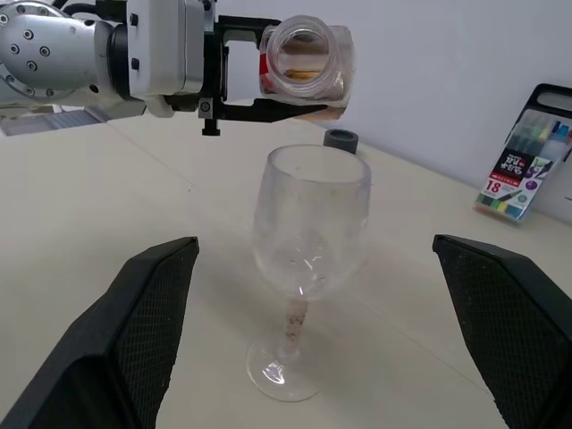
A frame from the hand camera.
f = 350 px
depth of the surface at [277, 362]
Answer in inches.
10.5 in from the camera.
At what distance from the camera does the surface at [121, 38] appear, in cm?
I'd estimate 20.5 cm.
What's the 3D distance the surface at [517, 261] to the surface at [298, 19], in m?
About 0.160 m, straight-line.
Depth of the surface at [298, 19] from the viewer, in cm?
18.2 cm from the camera.
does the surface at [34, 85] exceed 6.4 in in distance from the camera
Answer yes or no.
Yes.
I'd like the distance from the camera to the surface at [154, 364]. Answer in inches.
It's roughly 2.8 in from the lens.
